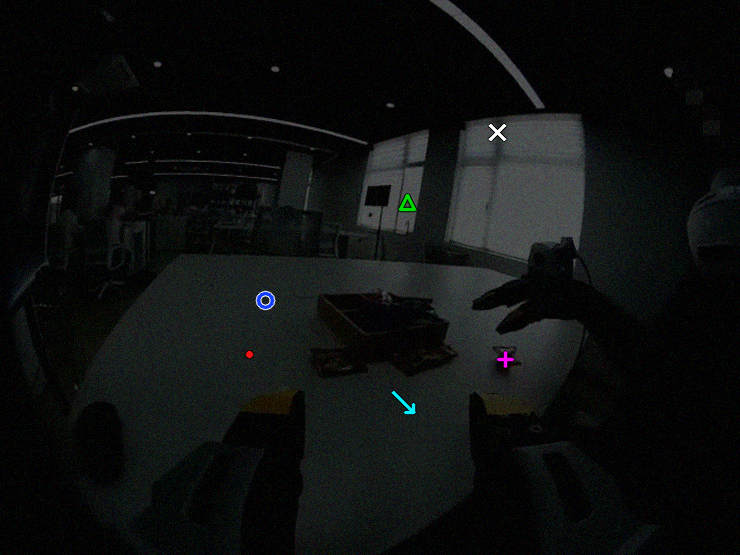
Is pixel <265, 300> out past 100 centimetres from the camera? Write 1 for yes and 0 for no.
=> 0
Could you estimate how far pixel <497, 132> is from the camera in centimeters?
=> 239.3
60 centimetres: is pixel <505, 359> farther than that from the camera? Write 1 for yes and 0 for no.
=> 0
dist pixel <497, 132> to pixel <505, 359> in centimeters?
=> 309.1
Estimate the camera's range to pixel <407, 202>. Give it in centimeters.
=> 373.0
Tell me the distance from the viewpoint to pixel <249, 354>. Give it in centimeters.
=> 31.7
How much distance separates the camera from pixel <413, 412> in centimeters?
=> 26.9
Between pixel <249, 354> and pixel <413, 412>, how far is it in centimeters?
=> 25.1
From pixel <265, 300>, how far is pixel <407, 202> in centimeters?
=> 350.6
